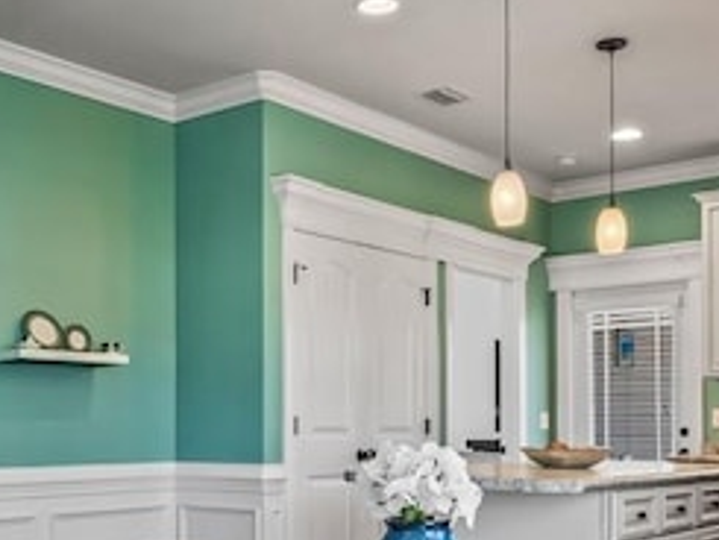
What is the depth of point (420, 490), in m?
1.600
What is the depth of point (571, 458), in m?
4.115
